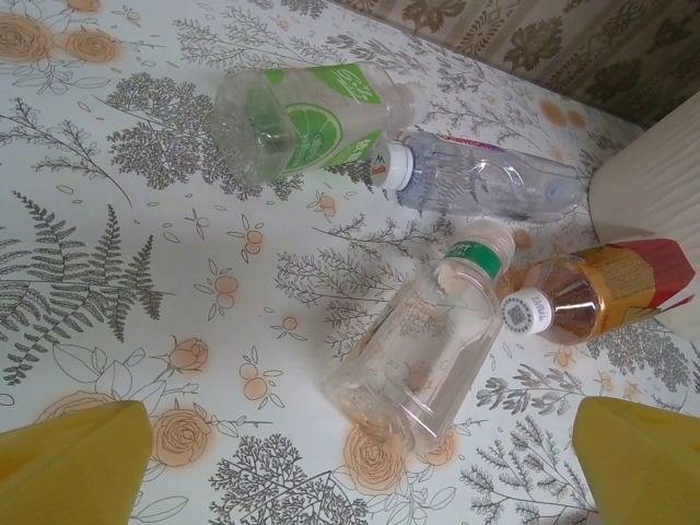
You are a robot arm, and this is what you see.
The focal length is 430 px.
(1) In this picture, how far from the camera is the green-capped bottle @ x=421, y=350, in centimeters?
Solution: The depth is 21.8 cm.
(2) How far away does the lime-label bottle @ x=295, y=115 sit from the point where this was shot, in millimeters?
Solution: It's 244 mm away.
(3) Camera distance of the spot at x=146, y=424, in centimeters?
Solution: Around 9.3 cm.
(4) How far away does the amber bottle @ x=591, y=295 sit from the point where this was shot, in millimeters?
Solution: The depth is 283 mm.
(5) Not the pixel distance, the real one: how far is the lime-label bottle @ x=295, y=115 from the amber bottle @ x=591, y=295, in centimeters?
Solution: Close to 22.3 cm.
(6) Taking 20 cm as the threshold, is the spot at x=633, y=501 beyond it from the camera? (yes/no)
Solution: no
